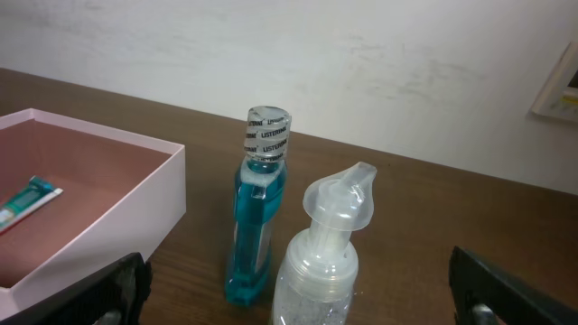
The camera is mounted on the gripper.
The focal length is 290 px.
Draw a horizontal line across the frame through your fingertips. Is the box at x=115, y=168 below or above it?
Above.
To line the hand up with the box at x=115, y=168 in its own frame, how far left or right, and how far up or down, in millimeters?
Left: 206 millimetres / down: 81 millimetres.
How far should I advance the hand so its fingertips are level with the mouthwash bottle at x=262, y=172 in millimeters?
115 millimetres.
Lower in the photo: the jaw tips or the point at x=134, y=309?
The point at x=134, y=309.
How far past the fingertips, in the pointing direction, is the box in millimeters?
240 millimetres.
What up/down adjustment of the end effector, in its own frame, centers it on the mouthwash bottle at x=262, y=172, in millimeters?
Down: 23 millimetres.
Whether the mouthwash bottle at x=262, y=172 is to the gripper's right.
No.
